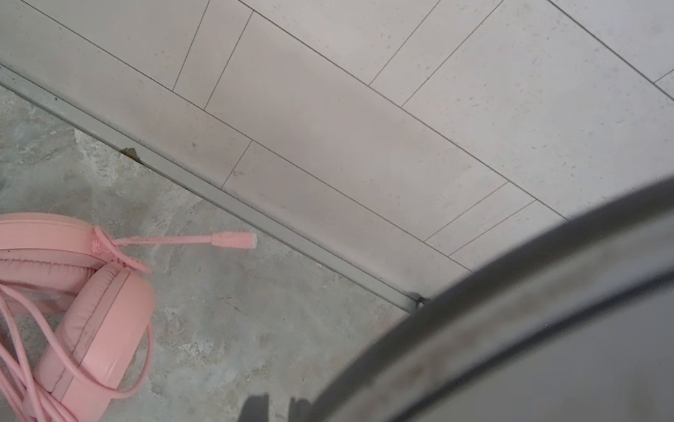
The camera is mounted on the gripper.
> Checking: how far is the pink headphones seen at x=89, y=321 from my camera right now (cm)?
around 24.4 cm
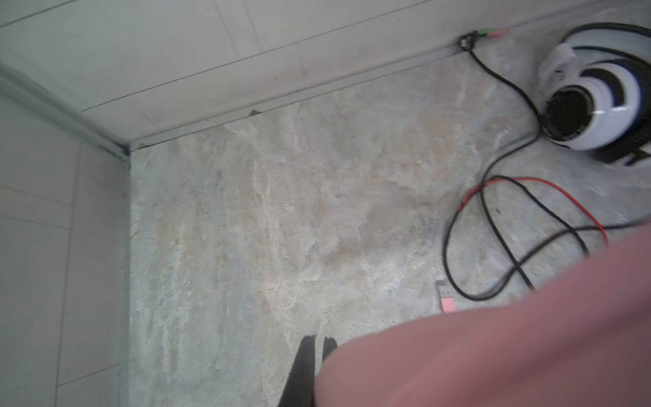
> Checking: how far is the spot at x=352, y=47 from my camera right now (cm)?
around 40.1 cm
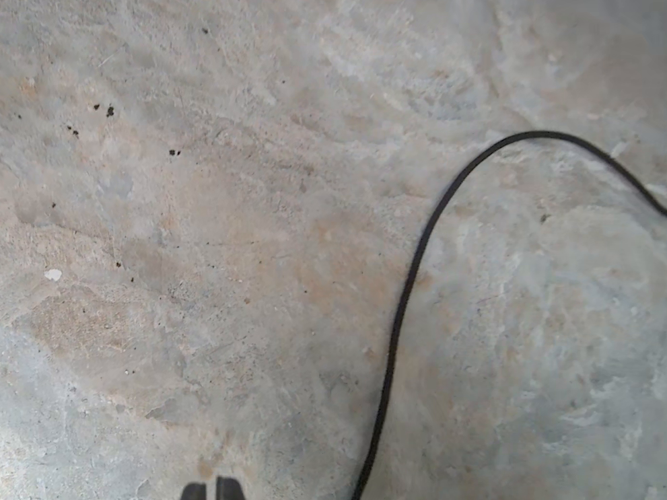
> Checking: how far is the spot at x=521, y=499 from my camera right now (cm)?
around 34.0 cm
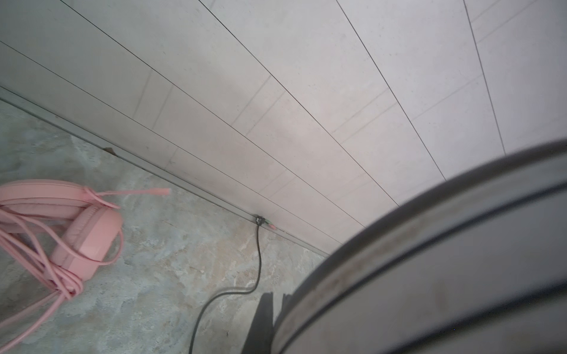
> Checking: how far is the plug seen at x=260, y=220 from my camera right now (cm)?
around 62.4 cm
